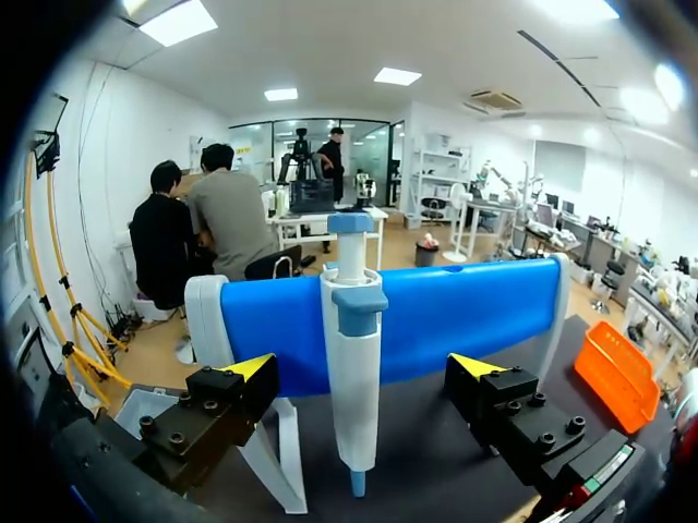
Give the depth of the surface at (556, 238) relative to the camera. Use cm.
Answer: 135 cm
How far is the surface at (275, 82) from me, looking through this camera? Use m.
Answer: 2.64 m
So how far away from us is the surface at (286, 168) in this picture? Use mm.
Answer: 2621 mm
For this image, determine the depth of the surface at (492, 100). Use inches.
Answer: 103 in
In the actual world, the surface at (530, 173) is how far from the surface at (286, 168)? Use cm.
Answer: 564 cm
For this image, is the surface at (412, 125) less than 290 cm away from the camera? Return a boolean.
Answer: false
